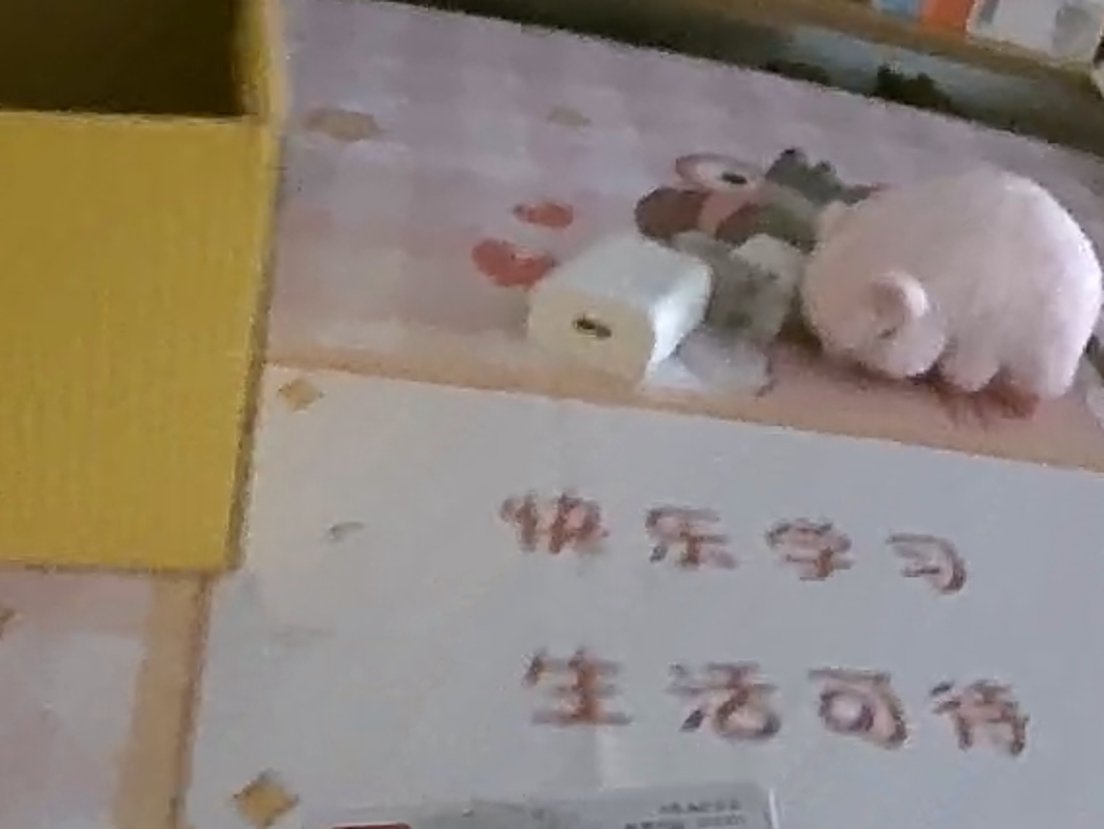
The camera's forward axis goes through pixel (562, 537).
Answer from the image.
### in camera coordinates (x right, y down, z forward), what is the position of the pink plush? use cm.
[13.4, -8.9, 46.3]

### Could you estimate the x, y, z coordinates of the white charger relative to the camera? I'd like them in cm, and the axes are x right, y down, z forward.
[1.9, -7.2, 45.0]

